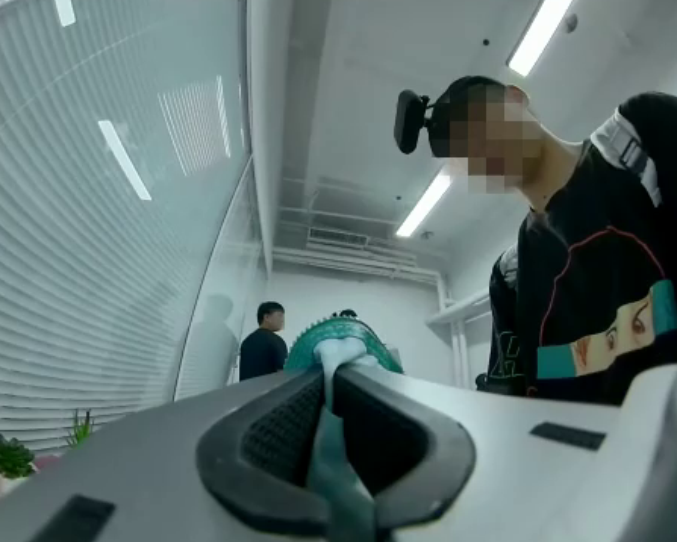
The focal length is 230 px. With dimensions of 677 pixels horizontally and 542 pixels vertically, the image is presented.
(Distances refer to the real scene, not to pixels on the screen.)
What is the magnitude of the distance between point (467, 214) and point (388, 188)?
4.184 feet

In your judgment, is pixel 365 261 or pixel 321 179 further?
pixel 365 261

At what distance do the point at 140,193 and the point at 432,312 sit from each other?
13.831ft

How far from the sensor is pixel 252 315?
95.34 inches

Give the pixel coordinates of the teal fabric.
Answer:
[343,341]

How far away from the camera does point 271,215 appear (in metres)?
2.665

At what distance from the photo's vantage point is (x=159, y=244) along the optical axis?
59.3 centimetres

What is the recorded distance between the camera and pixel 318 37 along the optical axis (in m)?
1.410

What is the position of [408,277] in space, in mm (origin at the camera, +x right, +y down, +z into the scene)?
(1178, 126, 3821)

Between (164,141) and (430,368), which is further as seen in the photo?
(430,368)

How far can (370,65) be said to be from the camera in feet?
5.218

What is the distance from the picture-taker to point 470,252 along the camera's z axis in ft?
11.390

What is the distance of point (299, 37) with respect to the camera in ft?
4.598

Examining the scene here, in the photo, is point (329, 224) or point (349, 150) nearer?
point (349, 150)

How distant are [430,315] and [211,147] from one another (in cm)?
400.4

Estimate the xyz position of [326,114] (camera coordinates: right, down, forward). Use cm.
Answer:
(-10.8, -161.2, 203.3)

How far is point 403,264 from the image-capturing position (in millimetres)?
3664

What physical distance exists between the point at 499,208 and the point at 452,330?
2.055 metres
